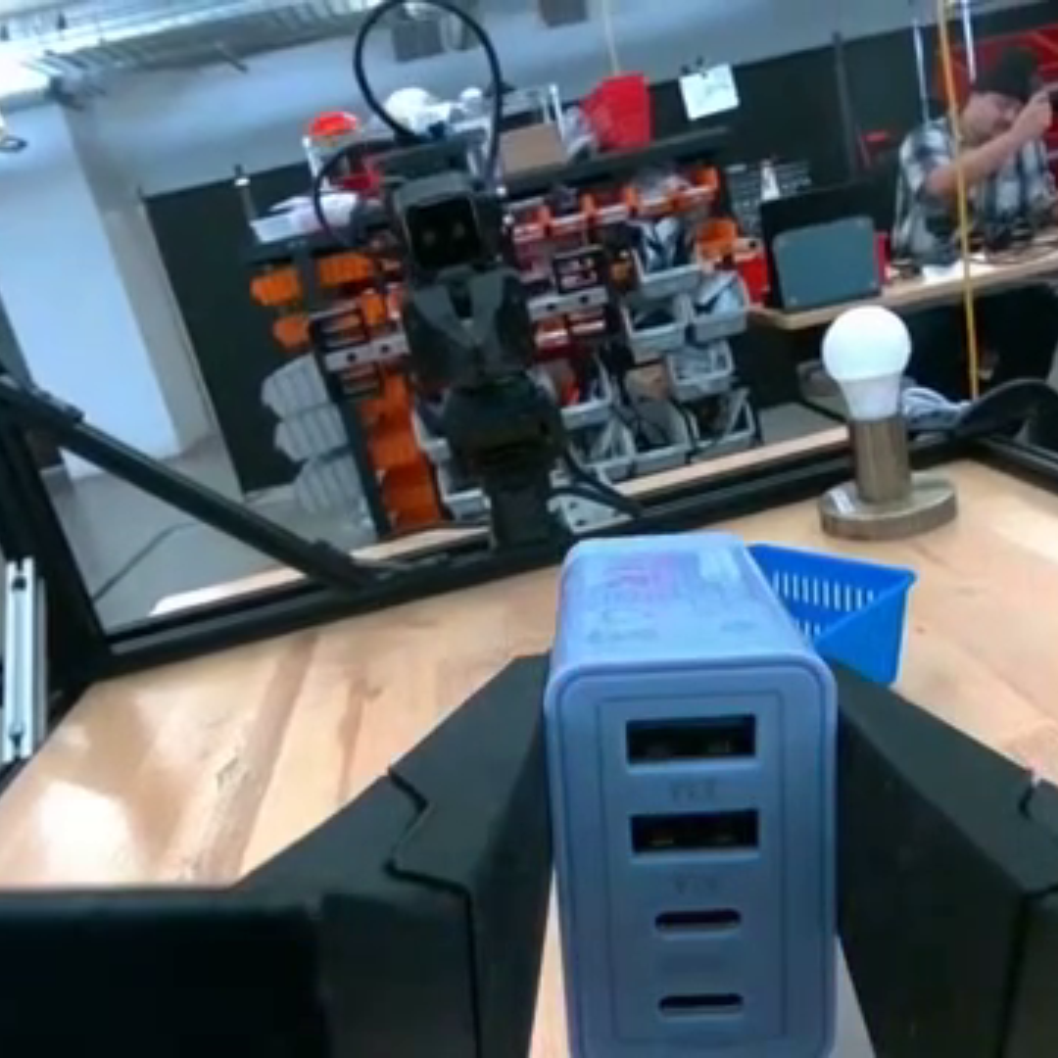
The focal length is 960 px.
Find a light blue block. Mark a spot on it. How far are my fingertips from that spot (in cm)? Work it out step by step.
Where the fingertips would meet: pixel (676, 696), depth: about 10.9 cm
Light blue block: pixel (659, 733), depth: about 8.5 cm
Ahead = object depth - fingertip depth = 8.5 - 10.9 = -2.4 cm
Right of the fingertips: about -0.4 cm
Down from the fingertips: about -0.1 cm
Total distance = sqrt(ahead^2 + right^2 + down^2) = sqrt((-2.4)^2 + (-0.4)^2 + (-0.1)^2) = 2.4 cm
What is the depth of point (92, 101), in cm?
431.0
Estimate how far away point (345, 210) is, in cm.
236.8
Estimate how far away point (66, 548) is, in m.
0.70
